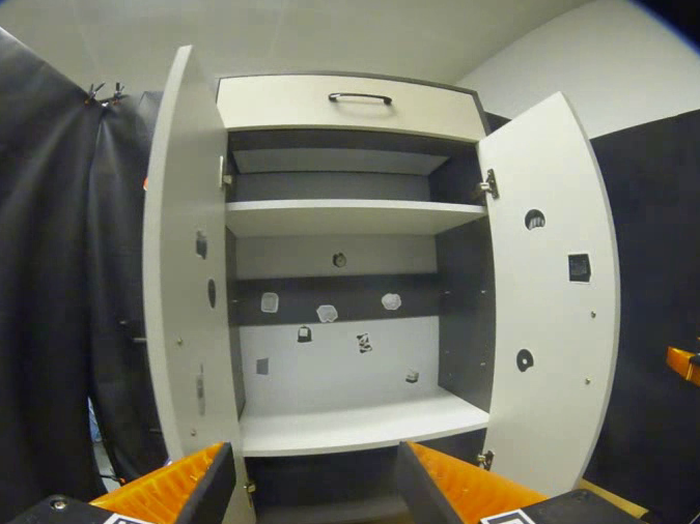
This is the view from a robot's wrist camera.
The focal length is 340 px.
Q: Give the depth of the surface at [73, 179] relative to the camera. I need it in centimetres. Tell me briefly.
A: The surface at [73, 179] is at a depth of 59.5 centimetres.
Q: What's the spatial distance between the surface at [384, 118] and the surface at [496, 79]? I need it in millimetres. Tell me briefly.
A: Between the surface at [384, 118] and the surface at [496, 79], the distance is 1914 millimetres.
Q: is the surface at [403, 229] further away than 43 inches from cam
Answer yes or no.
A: no
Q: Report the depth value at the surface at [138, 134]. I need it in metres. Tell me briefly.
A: Along the camera's viewing axis, the surface at [138, 134] is 0.736 metres out.
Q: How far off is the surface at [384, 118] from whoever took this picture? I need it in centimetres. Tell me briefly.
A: The z-distance from the camera to the surface at [384, 118] is 54.4 centimetres.
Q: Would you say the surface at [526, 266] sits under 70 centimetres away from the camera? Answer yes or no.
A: yes
